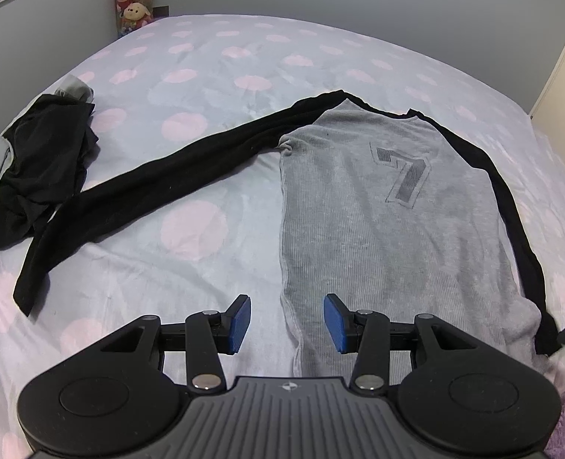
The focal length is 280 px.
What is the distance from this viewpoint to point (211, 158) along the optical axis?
12.59 inches

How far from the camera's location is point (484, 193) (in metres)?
0.365

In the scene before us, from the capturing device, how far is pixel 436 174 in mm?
374

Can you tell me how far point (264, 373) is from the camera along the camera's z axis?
20.2 cm

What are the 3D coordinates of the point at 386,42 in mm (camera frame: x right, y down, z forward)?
(406, -744, 858)

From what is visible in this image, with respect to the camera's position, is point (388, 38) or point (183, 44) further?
point (388, 38)

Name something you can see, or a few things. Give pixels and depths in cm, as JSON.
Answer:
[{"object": "shirt", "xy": [380, 224], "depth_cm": 30.1}, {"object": "bed", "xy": [220, 68], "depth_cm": 48.3}]

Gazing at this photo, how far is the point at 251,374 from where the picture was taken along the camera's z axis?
200 mm

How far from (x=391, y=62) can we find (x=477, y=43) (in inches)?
50.07

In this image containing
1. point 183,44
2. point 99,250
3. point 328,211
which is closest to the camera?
point 99,250

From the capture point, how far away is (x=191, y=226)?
0.273 m

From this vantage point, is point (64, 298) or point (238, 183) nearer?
point (64, 298)

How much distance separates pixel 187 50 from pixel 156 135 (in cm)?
36.4

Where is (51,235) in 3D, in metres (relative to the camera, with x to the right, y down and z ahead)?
(-0.251, 0.005, 0.224)

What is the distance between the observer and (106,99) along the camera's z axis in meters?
0.403

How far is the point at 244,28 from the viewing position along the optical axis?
0.695 m

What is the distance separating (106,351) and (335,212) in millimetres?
267

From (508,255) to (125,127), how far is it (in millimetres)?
608
